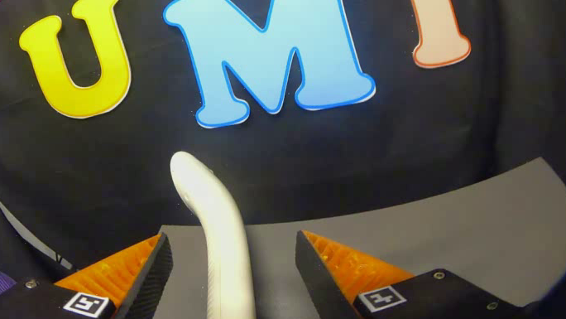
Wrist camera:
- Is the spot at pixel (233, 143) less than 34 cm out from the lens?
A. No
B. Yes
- A.
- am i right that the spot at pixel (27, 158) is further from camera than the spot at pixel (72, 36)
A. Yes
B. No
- A.
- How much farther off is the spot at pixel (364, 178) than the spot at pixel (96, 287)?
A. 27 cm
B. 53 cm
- B.
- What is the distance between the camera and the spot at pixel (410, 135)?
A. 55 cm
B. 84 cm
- A.
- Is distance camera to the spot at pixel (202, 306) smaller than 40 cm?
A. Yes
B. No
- A.
